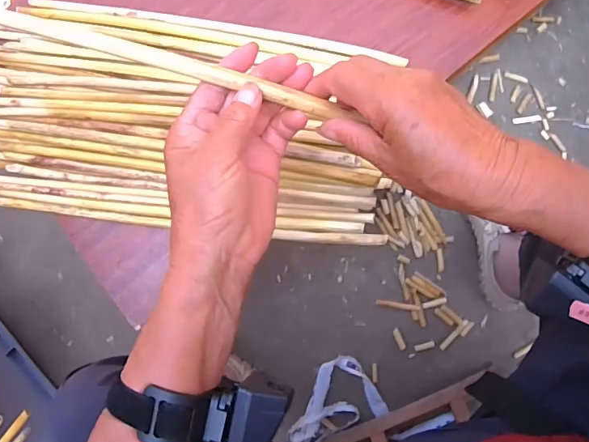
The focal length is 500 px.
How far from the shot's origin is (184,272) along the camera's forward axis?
267 millimetres

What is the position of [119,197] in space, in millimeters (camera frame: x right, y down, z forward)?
(-192, -25, 522)

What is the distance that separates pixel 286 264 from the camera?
72.0 centimetres

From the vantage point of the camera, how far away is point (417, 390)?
0.70 metres

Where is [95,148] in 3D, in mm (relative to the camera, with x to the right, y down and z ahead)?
(-216, -77, 505)

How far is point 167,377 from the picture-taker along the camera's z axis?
0.27 m

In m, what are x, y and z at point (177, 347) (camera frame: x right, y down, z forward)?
(-0.066, 0.071, 0.269)

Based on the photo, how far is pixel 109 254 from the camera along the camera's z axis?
52.9cm

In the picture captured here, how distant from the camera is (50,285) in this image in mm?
764

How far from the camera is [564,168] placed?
253 millimetres

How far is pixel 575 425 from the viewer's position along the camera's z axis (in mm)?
347

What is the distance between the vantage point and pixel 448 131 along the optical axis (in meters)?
0.25
